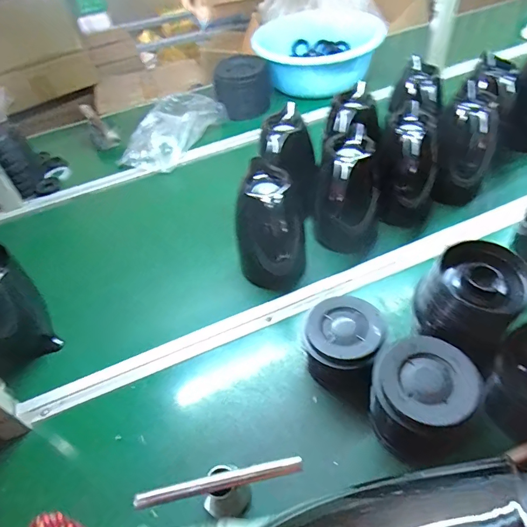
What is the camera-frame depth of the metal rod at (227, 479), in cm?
50.4
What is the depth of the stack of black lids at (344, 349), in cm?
62.9
